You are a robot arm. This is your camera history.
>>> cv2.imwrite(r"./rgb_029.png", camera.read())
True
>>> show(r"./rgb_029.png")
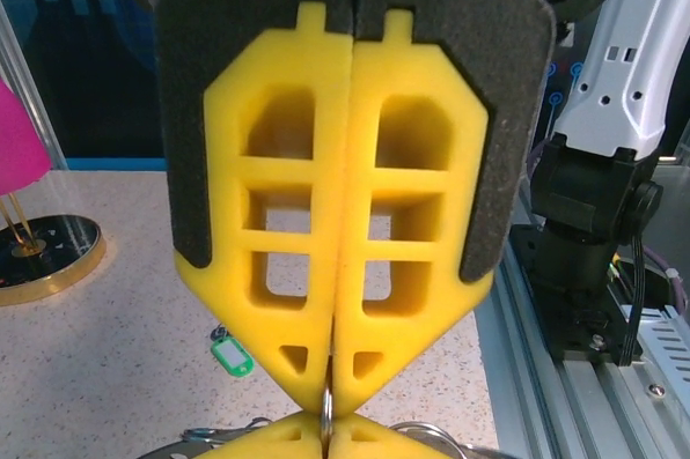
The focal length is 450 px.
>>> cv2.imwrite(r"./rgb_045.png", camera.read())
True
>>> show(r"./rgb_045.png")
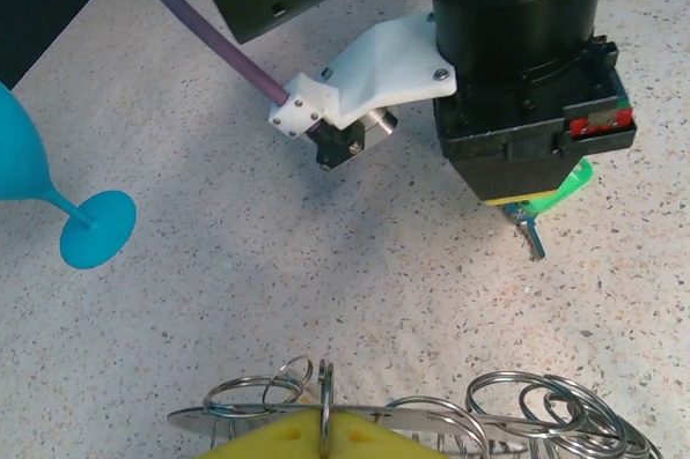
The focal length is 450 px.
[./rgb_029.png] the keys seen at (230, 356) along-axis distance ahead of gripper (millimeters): 242
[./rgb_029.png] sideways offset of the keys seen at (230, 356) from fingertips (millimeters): left 81
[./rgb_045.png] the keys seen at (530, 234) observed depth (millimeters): 256
